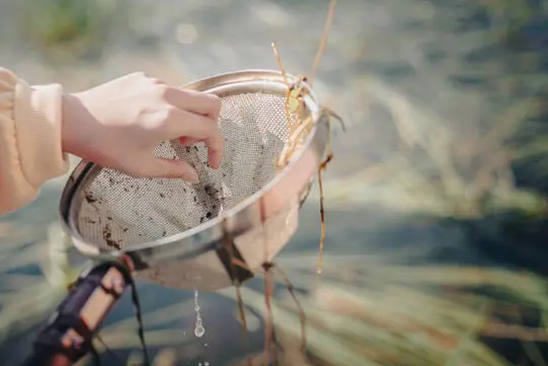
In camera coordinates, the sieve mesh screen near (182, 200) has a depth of 79.0cm.
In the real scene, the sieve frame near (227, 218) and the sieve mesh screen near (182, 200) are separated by 17.6cm, point to point.
